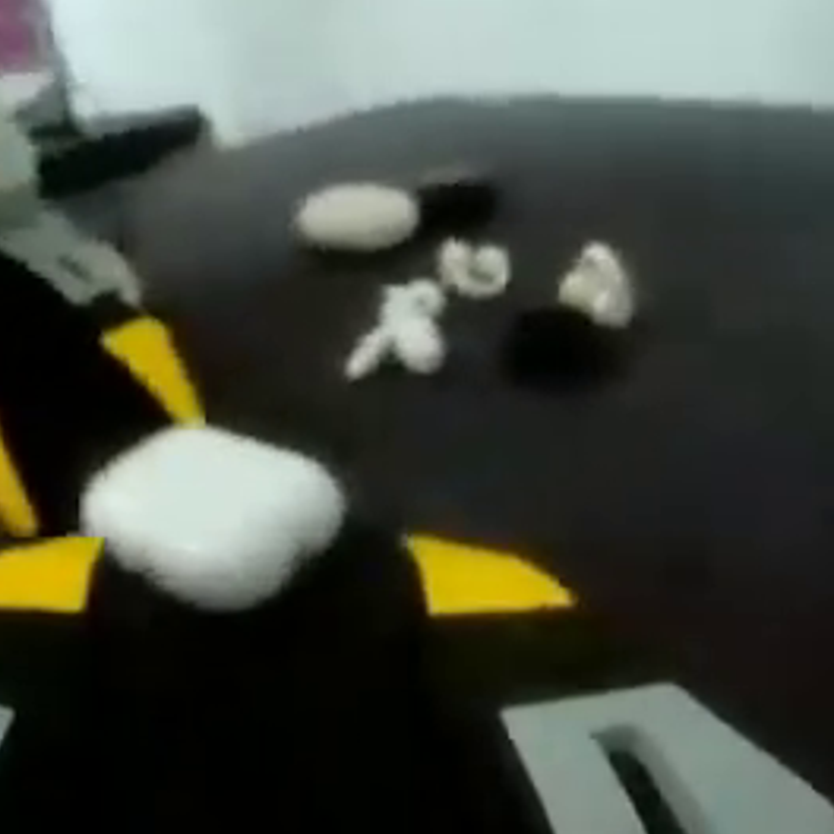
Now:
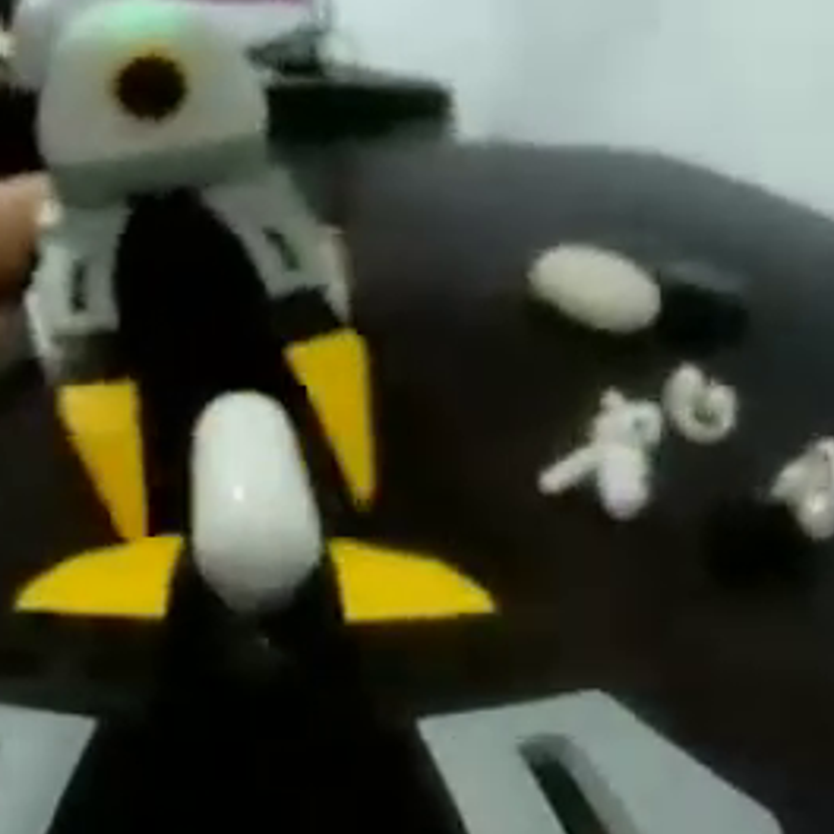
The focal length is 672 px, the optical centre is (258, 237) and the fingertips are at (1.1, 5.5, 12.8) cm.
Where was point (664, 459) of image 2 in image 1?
[452, 318]
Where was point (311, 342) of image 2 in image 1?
[119, 331]
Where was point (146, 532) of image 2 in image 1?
[40, 527]
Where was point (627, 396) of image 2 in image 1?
[404, 283]
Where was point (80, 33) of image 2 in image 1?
out of view
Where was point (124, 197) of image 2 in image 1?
out of view
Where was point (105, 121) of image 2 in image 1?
out of view
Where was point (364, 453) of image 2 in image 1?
[188, 396]
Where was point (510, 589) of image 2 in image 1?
[351, 460]
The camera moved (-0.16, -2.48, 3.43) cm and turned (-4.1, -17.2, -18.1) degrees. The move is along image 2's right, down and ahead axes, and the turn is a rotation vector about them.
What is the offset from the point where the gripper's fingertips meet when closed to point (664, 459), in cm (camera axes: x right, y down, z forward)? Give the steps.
In image 1: (452, 318)
Lens distortion: too large to triangulate
Depth ≈ 17.7 cm
Right of the camera ≈ 13.0 cm
Down from the camera ≈ 7.1 cm
Offset = (right, down, depth) - fingertips = (13.0, 7.1, 17.7) - (1.1, 5.5, 12.8) = (11.9, 1.6, 4.9) cm
Is that point where the fingertips would close? no
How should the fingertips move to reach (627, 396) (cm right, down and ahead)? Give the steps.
In image 1: (404, 283)
Lens distortion: too large to triangulate
Depth ≈ 21.6 cm
Right of the camera ≈ 13.6 cm
Down from the camera ≈ 5.9 cm
Offset = (right, down, depth) - fingertips = (13.6, 5.9, 21.6) - (1.1, 5.5, 12.8) = (12.5, 0.4, 8.8) cm
Is that point where the fingertips would close? no
